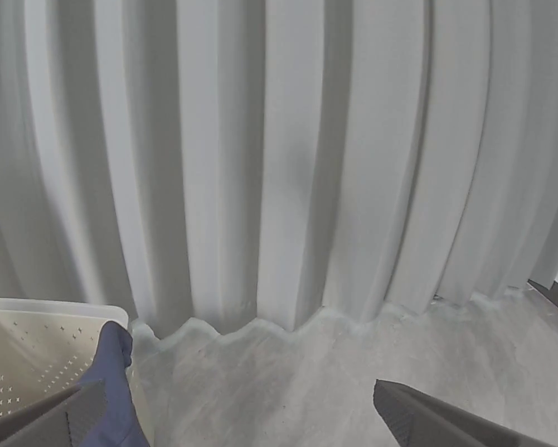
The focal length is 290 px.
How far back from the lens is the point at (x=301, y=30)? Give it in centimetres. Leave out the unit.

58.0

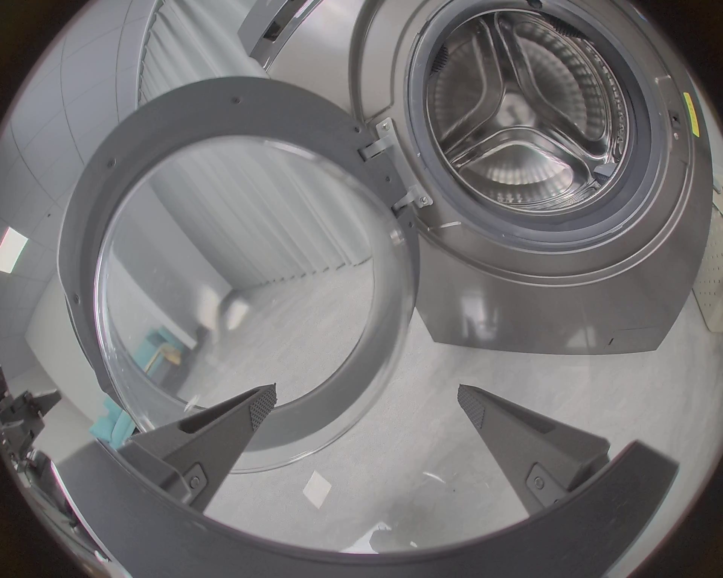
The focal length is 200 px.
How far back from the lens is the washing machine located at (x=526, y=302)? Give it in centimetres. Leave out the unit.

27.9

